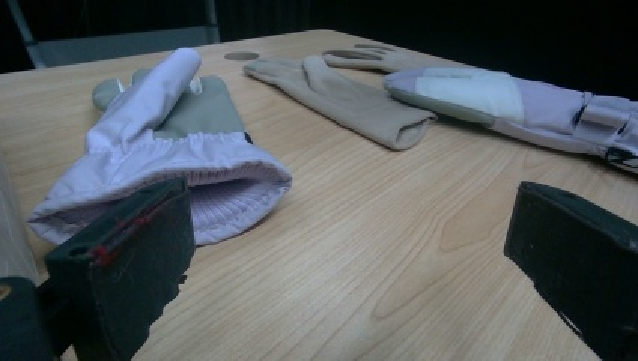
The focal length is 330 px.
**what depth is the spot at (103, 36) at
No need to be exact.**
55 in

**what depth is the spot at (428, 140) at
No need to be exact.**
11 in

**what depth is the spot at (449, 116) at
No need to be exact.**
13 in

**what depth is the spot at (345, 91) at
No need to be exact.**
13 in

